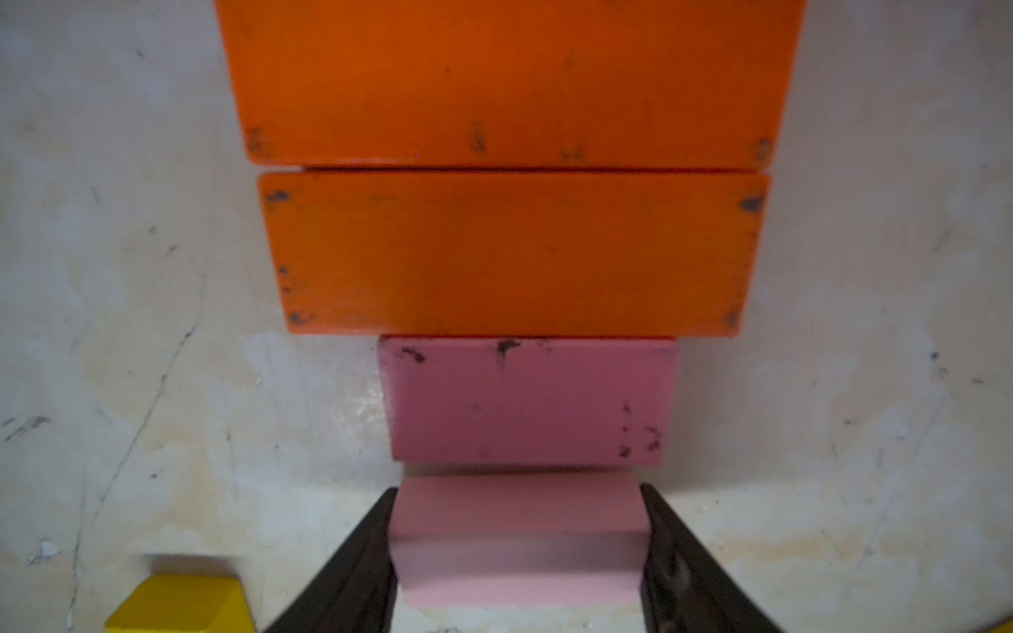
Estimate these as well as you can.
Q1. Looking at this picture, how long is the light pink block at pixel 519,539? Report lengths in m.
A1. 0.06

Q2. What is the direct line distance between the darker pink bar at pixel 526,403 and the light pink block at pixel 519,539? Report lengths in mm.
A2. 30

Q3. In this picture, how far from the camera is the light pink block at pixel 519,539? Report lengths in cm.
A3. 8

